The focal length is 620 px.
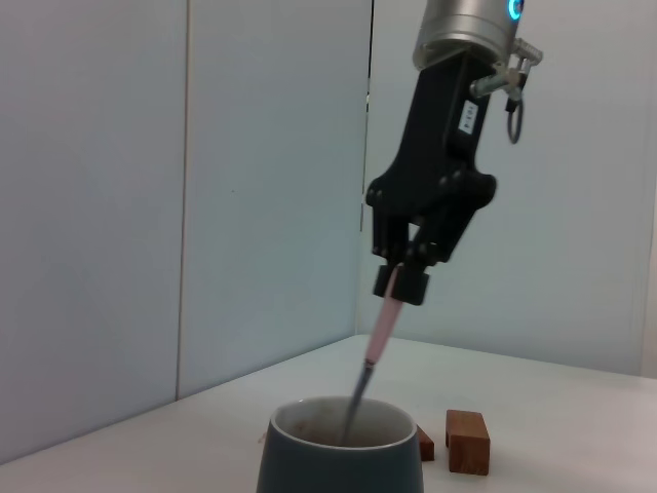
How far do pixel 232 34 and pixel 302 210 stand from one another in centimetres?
24.4

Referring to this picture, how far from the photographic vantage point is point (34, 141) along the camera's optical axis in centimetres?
47.7

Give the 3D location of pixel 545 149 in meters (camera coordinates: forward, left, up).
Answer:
(0.875, -0.311, 0.139)

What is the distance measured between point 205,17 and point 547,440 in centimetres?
52.0

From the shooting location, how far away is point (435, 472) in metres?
0.487

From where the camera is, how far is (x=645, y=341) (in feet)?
2.737

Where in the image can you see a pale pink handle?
[384,330]

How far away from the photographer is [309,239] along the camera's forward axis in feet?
2.781

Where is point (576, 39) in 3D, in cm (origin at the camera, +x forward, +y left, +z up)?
(85.1, -34.3, 28.3)

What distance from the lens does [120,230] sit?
0.557m

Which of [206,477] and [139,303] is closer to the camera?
[206,477]

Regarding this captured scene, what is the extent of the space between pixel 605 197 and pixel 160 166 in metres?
0.591

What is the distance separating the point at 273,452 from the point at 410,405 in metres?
0.361

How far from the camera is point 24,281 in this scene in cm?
47.8

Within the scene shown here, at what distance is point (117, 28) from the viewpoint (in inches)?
21.20

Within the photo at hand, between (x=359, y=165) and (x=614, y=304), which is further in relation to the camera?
(x=359, y=165)

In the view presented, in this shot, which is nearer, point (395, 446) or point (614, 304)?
point (395, 446)

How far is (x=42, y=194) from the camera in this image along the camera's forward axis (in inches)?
19.15
